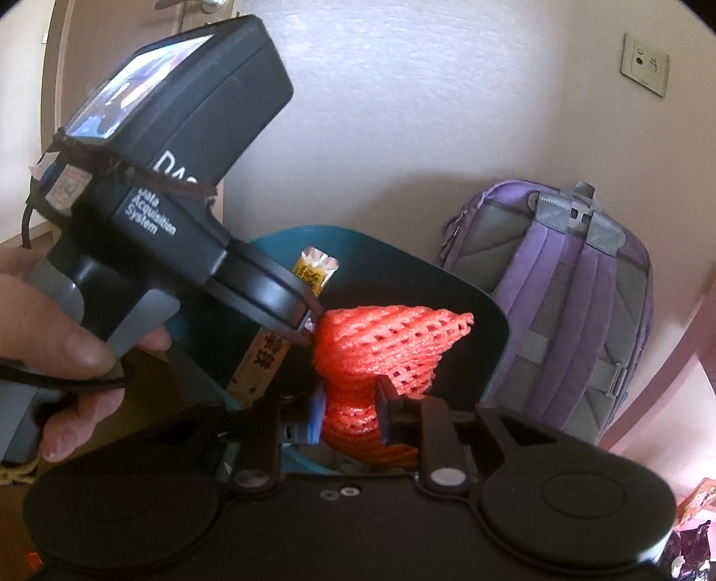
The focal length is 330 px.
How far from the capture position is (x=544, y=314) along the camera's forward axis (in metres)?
0.36

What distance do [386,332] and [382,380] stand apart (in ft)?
0.07

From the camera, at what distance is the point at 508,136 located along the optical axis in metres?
0.41

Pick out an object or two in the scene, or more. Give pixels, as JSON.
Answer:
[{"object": "bin", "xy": [273, 249]}, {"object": "sachet", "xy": [313, 272]}, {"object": "orange foam net", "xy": [389, 330]}]

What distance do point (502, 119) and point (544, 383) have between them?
37.4 cm

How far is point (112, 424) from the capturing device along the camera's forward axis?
2.326 ft

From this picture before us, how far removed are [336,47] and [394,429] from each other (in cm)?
60.1

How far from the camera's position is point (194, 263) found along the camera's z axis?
10.2 centimetres

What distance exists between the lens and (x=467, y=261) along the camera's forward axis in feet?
1.36

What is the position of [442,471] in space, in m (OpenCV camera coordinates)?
(0.018, 0.033, 0.058)

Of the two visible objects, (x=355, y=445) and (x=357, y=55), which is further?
(x=357, y=55)

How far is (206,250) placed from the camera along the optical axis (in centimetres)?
10.4

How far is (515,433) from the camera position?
7.5 cm

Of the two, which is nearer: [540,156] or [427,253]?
[540,156]

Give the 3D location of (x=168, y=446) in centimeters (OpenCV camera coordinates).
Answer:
(-4.1, 3.2, 6.2)

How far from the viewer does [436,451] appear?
66 mm

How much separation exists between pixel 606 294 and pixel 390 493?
1.332ft

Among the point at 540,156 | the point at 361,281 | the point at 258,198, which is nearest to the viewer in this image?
the point at 361,281
